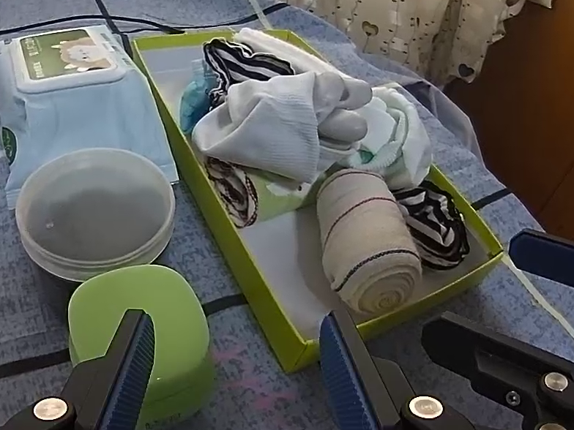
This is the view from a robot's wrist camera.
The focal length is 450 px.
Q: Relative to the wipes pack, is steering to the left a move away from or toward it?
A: toward
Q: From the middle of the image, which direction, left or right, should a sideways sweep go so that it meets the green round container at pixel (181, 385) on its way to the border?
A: left
